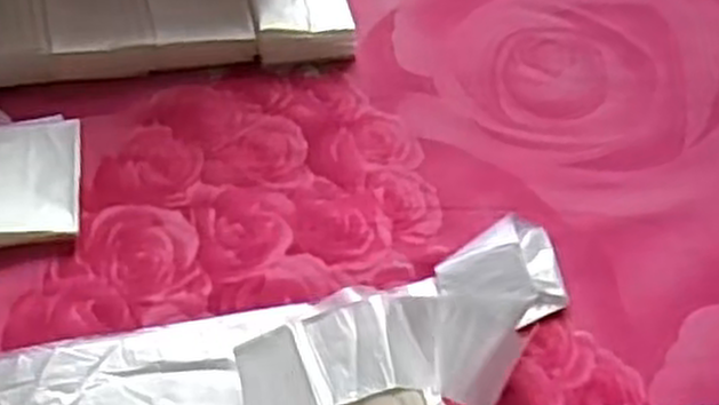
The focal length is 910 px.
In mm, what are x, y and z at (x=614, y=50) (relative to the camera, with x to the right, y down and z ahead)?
(170, -101, 622)

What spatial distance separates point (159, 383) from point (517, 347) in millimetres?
178

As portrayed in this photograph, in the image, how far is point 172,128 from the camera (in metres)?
0.545

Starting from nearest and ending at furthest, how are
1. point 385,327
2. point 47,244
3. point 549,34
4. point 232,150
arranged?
point 385,327, point 47,244, point 232,150, point 549,34

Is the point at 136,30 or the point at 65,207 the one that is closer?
the point at 65,207

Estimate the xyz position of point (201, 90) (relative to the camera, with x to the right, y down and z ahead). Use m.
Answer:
(-0.098, -0.069, 0.565)

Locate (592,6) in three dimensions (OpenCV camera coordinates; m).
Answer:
(0.161, -0.136, 0.645)

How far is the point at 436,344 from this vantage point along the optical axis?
0.429 m

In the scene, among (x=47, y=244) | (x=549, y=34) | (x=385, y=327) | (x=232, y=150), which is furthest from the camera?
(x=549, y=34)

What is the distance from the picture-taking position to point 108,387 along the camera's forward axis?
1.439 ft

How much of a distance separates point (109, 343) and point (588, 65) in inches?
14.08

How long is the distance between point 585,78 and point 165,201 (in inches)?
11.21

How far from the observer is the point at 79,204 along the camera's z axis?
49.6 centimetres

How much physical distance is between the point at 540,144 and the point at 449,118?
57mm

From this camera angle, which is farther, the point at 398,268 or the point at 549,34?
the point at 549,34

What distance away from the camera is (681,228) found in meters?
0.525

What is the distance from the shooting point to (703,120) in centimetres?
58.6

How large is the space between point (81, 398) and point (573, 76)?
368 mm

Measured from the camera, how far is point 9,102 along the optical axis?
0.541 metres

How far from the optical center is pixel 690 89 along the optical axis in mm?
601

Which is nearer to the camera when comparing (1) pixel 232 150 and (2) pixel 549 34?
(1) pixel 232 150

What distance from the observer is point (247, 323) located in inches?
18.35

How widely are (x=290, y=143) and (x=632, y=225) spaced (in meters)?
0.202
